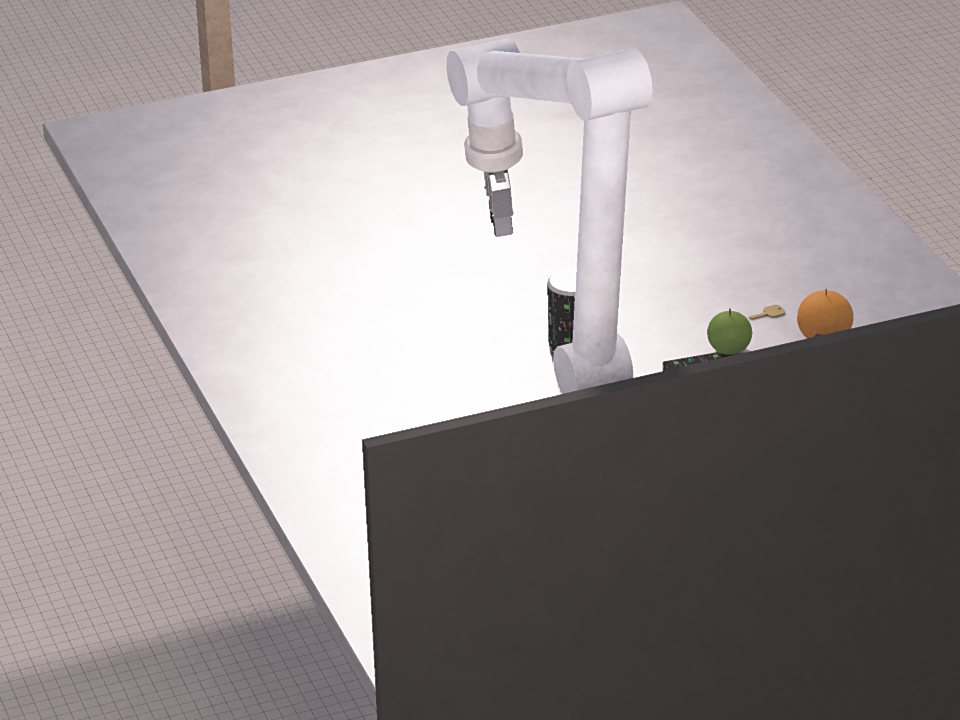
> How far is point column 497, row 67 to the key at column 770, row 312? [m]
0.69
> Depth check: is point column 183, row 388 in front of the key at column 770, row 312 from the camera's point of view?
Nope
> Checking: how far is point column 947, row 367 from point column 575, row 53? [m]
1.62
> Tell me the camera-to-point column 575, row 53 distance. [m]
5.70
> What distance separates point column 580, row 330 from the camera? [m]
4.49
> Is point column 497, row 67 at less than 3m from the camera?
Nope
